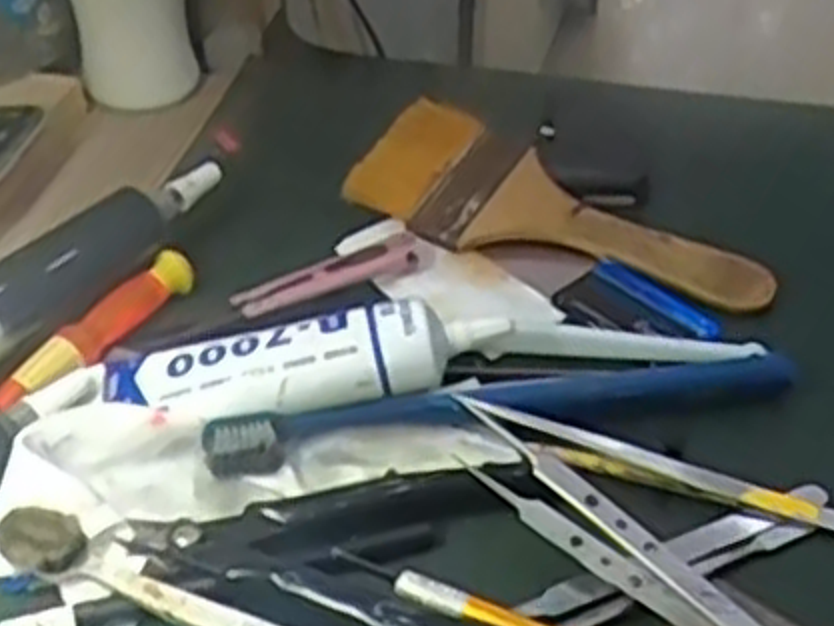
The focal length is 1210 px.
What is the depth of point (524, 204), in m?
0.452
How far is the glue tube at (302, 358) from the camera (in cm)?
37.5
